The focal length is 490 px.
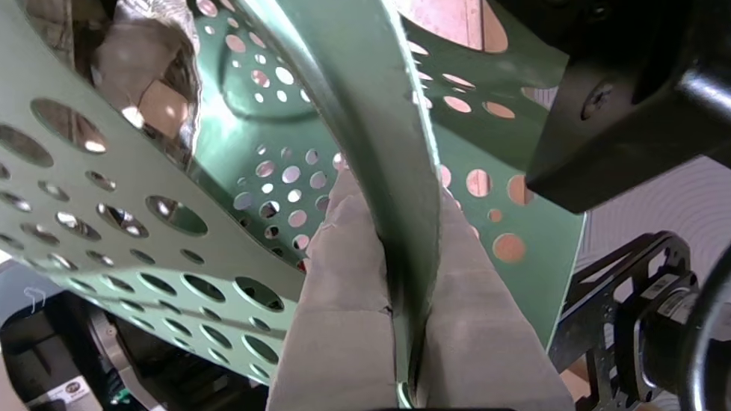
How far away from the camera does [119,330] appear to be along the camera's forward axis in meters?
0.550

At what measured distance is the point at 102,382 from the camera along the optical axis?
547mm

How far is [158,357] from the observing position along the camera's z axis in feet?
1.911

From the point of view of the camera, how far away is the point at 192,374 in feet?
1.967
